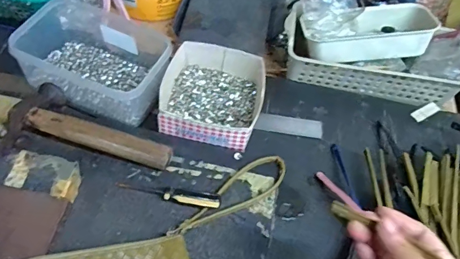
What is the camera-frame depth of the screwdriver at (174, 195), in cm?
48.9
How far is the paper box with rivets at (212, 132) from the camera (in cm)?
58.2
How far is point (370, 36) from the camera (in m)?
0.609
